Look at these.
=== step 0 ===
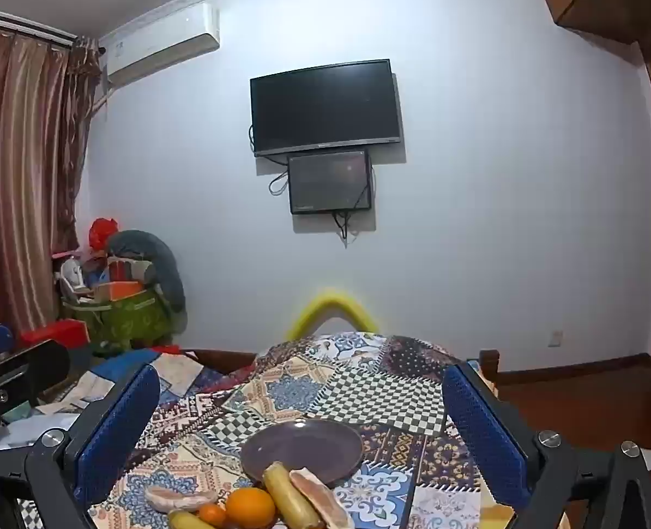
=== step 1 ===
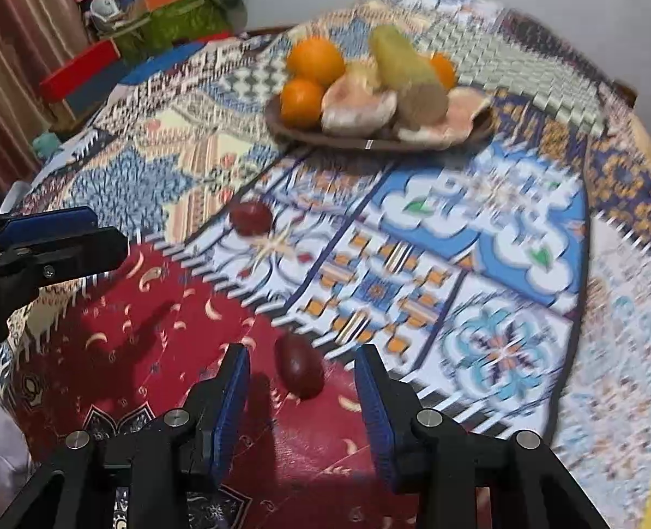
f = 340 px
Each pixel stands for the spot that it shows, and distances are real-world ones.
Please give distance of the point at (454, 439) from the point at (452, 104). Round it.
0.2 meters
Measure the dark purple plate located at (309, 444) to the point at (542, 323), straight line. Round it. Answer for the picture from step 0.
1.6 meters
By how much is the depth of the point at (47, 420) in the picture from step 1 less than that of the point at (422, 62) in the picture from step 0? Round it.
1.3 meters
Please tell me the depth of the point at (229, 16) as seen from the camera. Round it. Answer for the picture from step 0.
1.6 meters
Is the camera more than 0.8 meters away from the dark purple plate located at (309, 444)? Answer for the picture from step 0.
no
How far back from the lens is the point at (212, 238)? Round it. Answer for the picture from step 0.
1.8 meters
